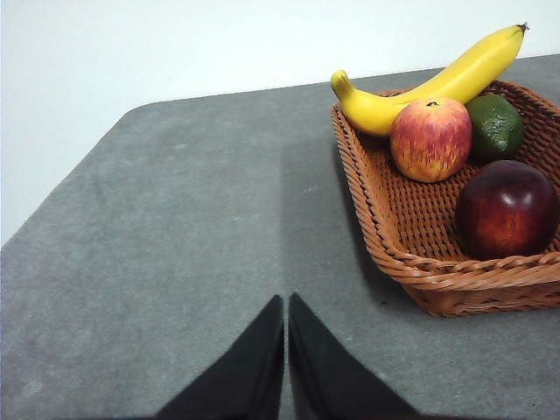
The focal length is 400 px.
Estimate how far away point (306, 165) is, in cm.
44.6
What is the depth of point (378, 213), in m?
0.249
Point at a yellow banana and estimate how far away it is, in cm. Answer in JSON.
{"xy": [429, 83], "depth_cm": 39.8}
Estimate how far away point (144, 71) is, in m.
0.676
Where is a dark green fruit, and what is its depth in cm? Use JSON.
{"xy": [496, 125], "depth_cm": 35.1}
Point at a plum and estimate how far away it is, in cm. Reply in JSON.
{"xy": [507, 209], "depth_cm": 24.6}
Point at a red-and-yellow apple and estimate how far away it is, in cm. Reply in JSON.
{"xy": [430, 139], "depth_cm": 33.2}
